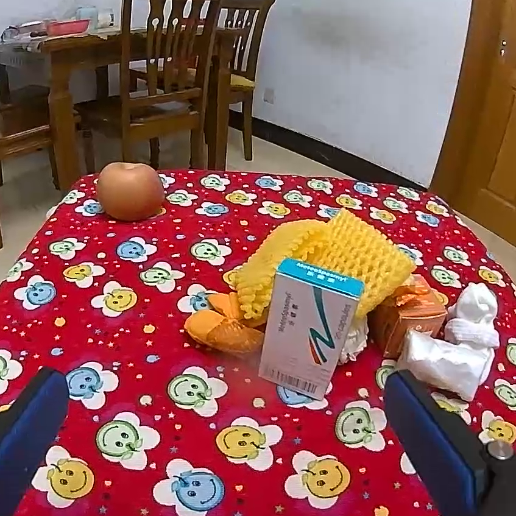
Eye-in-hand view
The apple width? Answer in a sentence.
To grasp the apple, the gripper must open about 75 millimetres.
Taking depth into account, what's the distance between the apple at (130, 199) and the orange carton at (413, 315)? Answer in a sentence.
Between the apple and the orange carton, the distance is 297 millimetres.
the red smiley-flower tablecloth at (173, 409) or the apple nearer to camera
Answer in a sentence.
Of the two, the red smiley-flower tablecloth and the apple, the one nearest the camera is the red smiley-flower tablecloth.
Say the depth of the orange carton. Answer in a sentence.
The camera is separated from the orange carton by 244 millimetres.
